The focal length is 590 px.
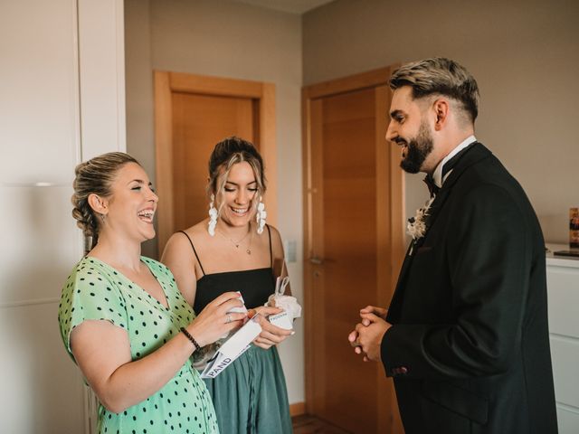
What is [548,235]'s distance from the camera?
2656mm

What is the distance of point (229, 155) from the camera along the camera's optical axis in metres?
2.37

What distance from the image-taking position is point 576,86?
253 centimetres

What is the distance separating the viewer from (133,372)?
4.57 feet

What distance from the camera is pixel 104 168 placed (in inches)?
64.7

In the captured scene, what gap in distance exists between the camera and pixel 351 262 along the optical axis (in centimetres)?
386

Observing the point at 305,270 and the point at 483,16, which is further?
the point at 305,270

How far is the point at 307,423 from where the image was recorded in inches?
160

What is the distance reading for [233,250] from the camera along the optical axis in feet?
7.95

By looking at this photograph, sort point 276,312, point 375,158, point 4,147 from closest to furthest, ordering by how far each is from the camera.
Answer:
point 276,312
point 4,147
point 375,158

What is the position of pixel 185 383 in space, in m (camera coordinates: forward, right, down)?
(1.62, -0.29, 0.46)

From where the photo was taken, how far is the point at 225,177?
2.36 meters

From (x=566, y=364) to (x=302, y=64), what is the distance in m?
2.74

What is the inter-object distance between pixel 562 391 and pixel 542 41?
1.53m

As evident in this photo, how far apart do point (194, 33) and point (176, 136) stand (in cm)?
65

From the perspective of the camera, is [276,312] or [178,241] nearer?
[276,312]

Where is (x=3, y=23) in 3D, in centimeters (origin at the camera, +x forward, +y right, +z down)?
(228, -111, -75)

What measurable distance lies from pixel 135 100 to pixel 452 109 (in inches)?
90.7

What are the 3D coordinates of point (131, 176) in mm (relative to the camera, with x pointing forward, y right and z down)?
(1664, -448, -114)

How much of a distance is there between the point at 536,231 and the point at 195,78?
8.67ft

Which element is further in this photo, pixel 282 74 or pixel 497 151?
pixel 282 74

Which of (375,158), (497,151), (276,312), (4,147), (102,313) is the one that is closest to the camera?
(102,313)

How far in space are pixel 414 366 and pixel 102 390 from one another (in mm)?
775
